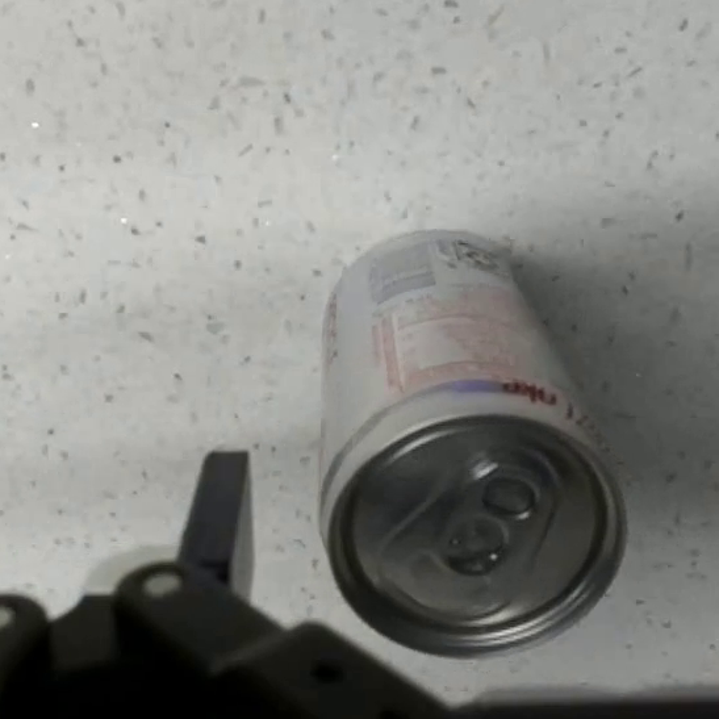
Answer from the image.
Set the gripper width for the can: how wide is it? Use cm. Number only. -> 4.8
